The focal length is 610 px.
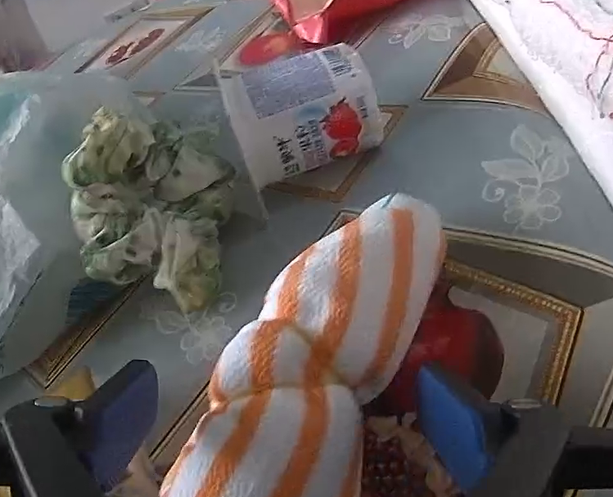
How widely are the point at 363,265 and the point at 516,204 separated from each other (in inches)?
3.86

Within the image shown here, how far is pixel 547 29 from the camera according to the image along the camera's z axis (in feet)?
0.726

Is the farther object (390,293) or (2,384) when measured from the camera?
(2,384)

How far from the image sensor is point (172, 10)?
0.564 meters

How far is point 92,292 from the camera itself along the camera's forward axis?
267mm

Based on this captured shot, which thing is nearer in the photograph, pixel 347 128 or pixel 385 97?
pixel 347 128

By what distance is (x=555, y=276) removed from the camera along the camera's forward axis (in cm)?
18.3

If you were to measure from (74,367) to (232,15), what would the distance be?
13.34 inches

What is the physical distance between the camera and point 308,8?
361mm

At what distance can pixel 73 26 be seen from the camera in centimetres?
183.9

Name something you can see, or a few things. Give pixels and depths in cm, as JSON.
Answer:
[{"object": "rolled orange-striped towel", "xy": [317, 351], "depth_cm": 13.0}, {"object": "patterned tablecloth", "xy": [521, 172], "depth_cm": 22.3}]

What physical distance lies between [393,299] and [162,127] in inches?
6.15

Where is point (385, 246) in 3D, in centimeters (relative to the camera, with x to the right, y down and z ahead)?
(1.9, 0.0, 14.3)

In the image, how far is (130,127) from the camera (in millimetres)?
241

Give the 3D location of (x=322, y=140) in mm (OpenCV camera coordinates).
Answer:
(7, -45, 255)

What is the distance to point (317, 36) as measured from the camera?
1.205 feet

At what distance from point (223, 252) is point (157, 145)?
0.177ft

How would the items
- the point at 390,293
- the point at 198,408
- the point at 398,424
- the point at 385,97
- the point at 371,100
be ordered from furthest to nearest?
the point at 385,97, the point at 371,100, the point at 198,408, the point at 398,424, the point at 390,293
